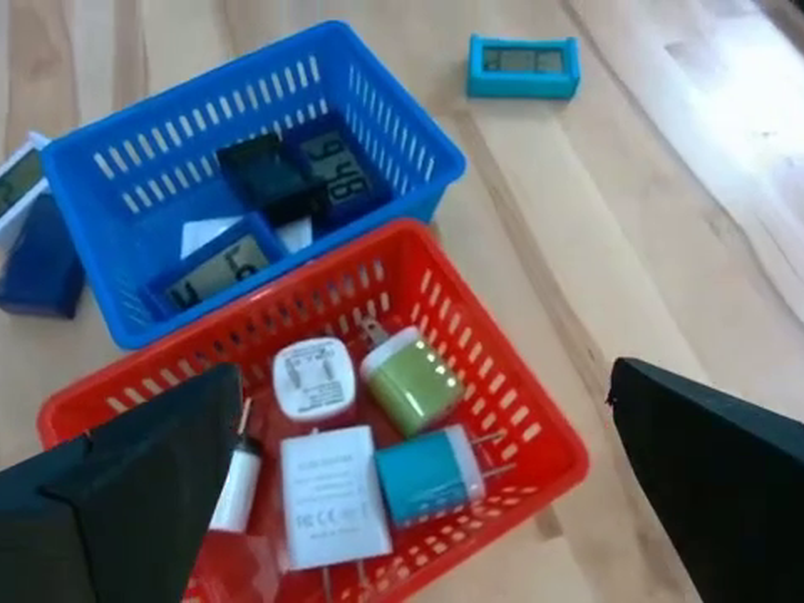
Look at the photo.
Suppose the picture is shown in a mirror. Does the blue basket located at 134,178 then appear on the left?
no
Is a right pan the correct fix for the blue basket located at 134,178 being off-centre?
no
